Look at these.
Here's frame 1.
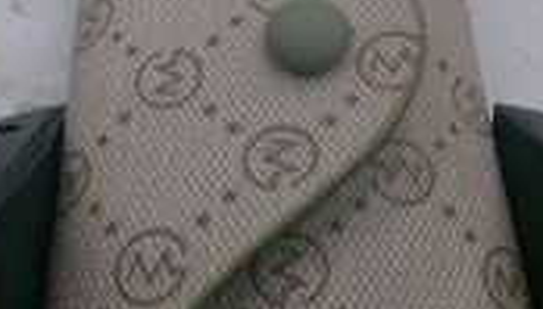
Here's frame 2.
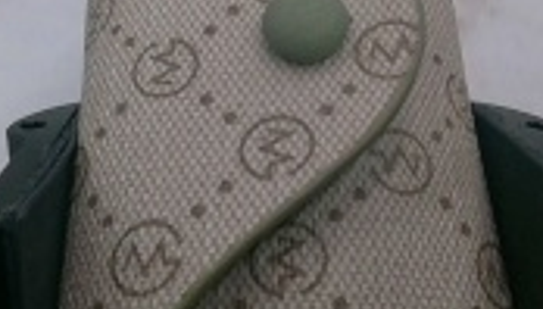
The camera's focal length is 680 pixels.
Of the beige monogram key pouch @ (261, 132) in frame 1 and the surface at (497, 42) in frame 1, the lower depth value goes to the beige monogram key pouch @ (261, 132) in frame 1.
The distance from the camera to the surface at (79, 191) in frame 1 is 79 mm.
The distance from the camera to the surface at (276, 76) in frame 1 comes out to 84 mm.
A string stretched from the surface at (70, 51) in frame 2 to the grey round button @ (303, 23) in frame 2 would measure 123 mm.
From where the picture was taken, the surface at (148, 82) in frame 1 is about 86 mm away.
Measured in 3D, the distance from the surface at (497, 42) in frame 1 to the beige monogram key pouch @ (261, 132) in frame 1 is 65 mm.
